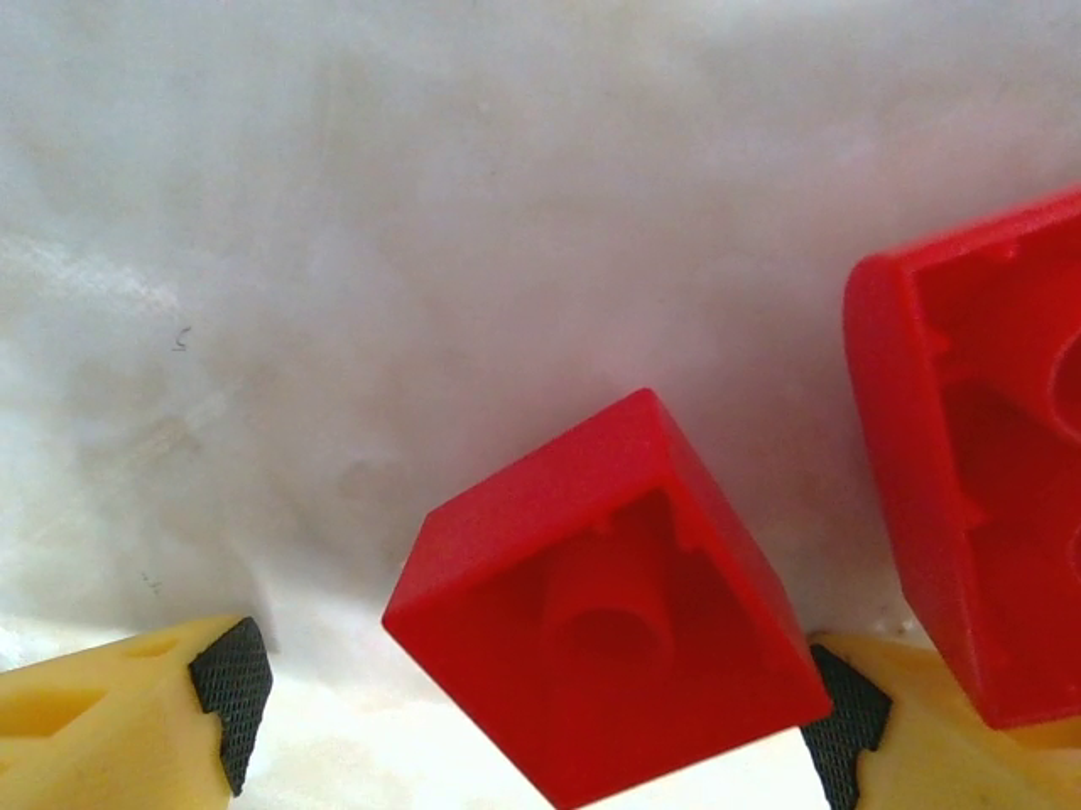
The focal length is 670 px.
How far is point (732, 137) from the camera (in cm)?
6.5
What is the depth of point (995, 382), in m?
0.053
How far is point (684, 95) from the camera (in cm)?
6.4
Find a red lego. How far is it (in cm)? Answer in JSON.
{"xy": [592, 599], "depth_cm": 6.2}
